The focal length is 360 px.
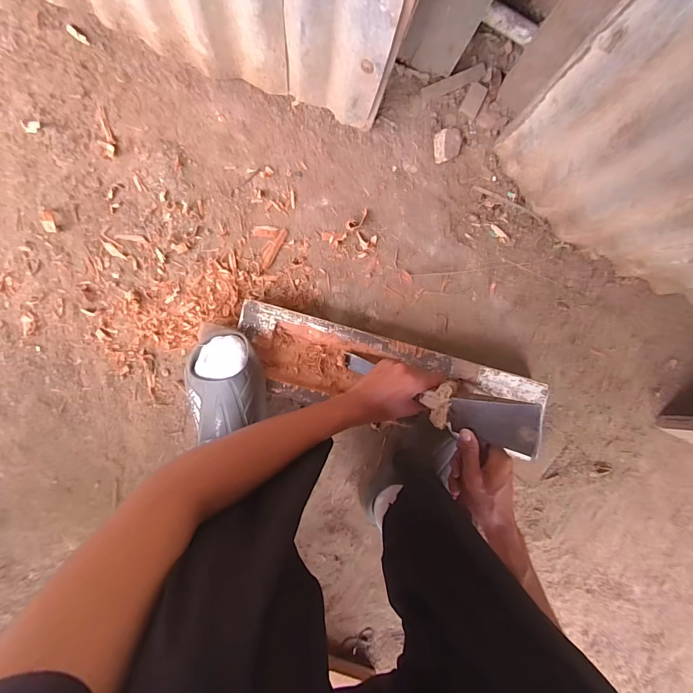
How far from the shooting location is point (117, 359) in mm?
605

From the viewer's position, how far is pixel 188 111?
588 millimetres

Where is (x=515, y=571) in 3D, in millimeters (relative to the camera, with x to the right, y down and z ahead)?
(202, 269, 434)

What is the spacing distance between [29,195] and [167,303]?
25.9 centimetres

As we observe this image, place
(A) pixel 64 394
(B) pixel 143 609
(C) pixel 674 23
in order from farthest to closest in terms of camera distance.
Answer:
1. (A) pixel 64 394
2. (C) pixel 674 23
3. (B) pixel 143 609

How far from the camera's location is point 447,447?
0.537m

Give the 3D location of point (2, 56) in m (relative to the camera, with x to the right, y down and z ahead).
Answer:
(-0.521, -0.439, 0.549)

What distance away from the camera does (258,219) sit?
2.024ft

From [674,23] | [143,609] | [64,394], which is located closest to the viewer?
[143,609]

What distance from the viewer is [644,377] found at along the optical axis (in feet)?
2.257

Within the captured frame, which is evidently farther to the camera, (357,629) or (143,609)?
(357,629)

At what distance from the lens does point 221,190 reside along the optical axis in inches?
23.80

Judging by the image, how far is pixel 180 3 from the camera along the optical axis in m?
0.466

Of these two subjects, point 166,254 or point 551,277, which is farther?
point 551,277

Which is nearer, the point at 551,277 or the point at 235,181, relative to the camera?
the point at 235,181

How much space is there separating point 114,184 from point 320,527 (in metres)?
0.677

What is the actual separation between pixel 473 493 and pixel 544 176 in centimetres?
52.8

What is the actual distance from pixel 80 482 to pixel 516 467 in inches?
29.86

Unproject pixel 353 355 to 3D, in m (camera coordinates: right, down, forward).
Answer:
(0.011, 0.014, 0.589)

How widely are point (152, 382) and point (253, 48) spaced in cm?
52.4

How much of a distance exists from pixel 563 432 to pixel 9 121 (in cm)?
106.1

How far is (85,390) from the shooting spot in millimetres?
602

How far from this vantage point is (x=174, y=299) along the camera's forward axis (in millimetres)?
607
